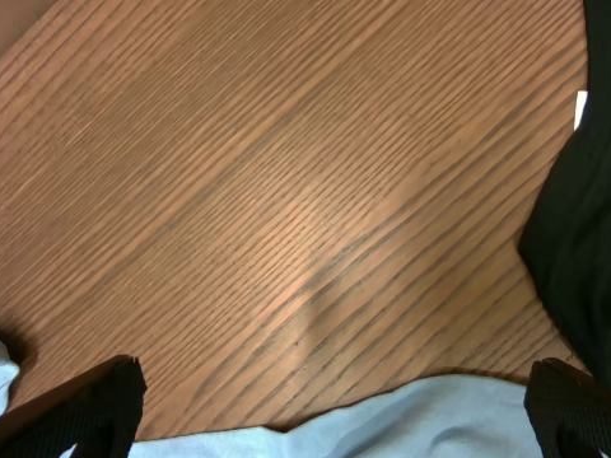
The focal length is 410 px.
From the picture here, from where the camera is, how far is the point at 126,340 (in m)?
0.262

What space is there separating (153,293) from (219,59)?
0.151 metres

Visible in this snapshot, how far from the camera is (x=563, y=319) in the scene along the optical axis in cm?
20.4

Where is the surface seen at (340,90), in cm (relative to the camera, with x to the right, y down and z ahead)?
(2.1, -8.3, 24.6)

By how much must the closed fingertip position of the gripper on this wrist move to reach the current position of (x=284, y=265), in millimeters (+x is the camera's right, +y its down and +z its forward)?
(-19, -13, 151)

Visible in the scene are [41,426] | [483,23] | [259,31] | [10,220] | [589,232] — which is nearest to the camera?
[41,426]

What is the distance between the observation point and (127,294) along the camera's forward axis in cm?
26.4

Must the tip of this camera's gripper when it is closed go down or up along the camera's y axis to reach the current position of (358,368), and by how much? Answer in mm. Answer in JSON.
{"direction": "down", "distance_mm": 45}

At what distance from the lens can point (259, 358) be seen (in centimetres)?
24.5

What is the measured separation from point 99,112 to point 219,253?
12.4 centimetres

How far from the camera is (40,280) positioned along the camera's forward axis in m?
0.277

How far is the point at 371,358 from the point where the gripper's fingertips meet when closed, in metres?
0.146

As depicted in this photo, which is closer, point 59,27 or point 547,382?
point 547,382

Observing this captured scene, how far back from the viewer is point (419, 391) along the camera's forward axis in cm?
22.3

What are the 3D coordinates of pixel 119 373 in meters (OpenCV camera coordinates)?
(-0.039, 0.030, 0.089)

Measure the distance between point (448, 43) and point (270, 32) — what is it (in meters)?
0.108

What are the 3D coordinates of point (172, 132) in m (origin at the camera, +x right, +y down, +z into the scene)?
(-0.083, -0.060, 0.265)

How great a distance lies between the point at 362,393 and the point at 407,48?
0.662 feet

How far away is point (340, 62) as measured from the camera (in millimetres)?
247

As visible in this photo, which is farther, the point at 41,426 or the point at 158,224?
the point at 158,224

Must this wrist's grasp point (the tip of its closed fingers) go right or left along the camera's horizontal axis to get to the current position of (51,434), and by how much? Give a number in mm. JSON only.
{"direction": "left", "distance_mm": 48}

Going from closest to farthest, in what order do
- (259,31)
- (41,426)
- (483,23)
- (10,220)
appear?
(41,426)
(483,23)
(259,31)
(10,220)

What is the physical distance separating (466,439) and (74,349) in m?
0.240

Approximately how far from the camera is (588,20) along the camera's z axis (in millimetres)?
218

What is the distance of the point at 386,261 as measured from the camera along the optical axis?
0.767 feet

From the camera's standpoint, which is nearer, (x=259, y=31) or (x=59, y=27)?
(x=259, y=31)

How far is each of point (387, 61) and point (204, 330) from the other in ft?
0.636
